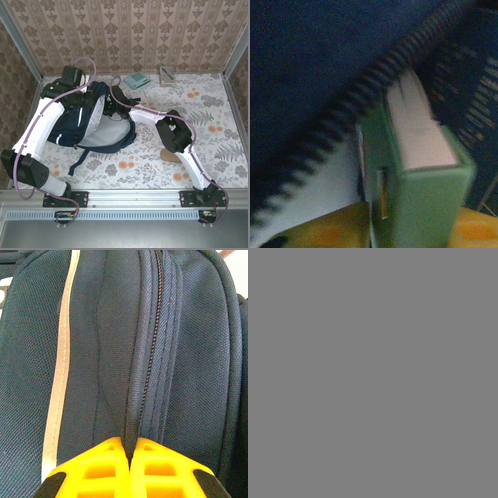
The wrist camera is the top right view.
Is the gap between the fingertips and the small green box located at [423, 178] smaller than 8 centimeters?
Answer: yes
